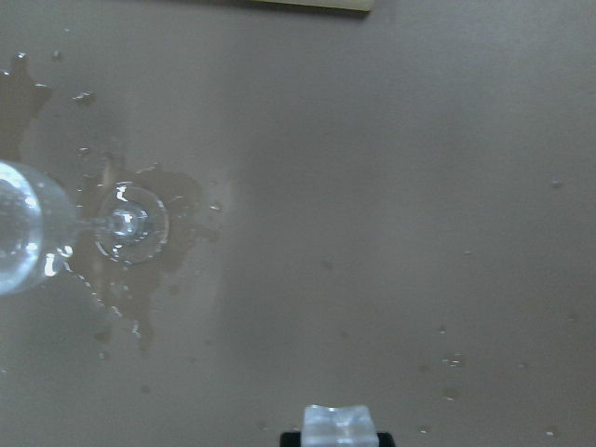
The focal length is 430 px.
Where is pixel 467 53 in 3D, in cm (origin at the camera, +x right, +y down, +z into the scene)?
(13.2, -13.2, 33.8)

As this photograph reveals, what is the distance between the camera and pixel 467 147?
13.28 inches

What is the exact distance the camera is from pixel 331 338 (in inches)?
13.96

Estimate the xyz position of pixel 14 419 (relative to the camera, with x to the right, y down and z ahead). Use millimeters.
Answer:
(-270, 187, 405)

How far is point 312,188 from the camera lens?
1.175 ft

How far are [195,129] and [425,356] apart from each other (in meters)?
0.27

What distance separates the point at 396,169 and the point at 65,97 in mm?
308

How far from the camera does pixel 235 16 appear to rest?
371 millimetres

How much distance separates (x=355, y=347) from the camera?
35.1cm

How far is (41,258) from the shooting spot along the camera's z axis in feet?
0.69

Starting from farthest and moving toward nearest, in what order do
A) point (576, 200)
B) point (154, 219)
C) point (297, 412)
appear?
point (154, 219) → point (297, 412) → point (576, 200)

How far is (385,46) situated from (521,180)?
0.15 metres

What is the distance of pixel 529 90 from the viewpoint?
0.33 meters

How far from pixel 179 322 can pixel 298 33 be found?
26.8cm

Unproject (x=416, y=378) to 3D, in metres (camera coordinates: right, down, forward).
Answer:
(0.094, 0.125, 0.343)

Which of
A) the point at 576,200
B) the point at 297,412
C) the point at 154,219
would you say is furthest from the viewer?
the point at 154,219

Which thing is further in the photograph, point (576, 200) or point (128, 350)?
point (128, 350)

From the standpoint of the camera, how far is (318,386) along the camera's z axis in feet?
1.17

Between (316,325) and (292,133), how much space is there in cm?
16.1

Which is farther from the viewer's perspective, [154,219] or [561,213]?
[154,219]

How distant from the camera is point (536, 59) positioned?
0.33 m

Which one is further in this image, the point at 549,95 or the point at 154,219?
the point at 154,219

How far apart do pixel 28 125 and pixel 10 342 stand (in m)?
0.21
